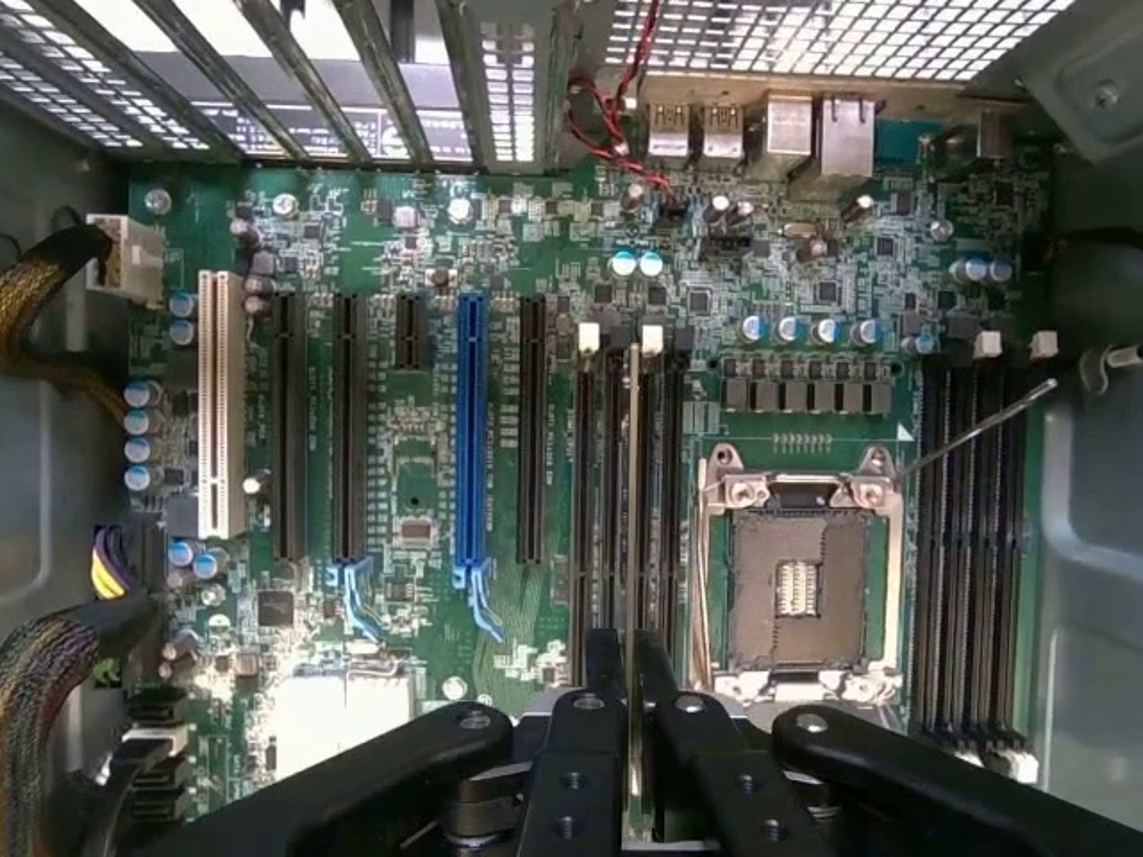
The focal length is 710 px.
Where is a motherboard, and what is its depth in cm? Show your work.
Position in the image: (458, 424)
Opposite edges: (131, 493), (921, 445)
Span in the image = √((921 - 131)² + (493 - 445)²) = 791 px
True span ≈ 27.5 cm
Distance from the camera = focal length × true span / span in the image = 710 × 27.5 / 791 = 24.7 cm
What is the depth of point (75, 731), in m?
0.227
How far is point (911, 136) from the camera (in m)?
0.238
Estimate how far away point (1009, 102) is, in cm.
21.9
